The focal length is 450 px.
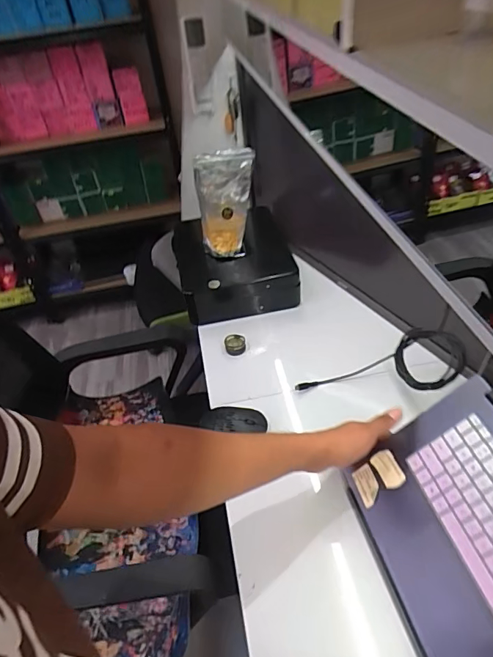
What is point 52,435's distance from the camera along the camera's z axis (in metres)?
0.36

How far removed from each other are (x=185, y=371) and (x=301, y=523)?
112.9 cm

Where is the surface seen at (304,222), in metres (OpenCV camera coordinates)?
(0.158, -0.287, 1.213)

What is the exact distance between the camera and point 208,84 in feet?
2.89

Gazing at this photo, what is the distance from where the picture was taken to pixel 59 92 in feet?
4.50

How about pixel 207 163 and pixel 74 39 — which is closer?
pixel 207 163

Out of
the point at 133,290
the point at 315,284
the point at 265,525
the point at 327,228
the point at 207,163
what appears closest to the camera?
the point at 265,525

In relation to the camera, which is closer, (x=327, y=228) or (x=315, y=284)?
(x=315, y=284)

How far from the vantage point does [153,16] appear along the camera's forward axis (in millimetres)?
1131

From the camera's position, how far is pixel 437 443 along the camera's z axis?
561 millimetres

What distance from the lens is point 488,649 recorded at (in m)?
0.52

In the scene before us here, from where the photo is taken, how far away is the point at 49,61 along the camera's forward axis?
4.213 ft

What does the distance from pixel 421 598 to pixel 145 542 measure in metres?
0.51

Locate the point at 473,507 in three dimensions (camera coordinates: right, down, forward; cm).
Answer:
(25.4, 20.0, 50.1)

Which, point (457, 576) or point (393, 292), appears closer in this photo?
point (457, 576)

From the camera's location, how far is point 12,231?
1662 millimetres

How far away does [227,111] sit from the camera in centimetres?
93.9

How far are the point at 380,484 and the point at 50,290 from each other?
5.634ft

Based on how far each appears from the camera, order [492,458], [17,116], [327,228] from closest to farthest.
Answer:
1. [492,458]
2. [327,228]
3. [17,116]

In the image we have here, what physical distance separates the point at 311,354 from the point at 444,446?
1.290 feet

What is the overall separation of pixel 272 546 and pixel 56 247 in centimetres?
163.5

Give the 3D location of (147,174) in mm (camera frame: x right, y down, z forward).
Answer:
(-365, -567, 1646)

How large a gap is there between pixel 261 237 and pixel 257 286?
0.670ft
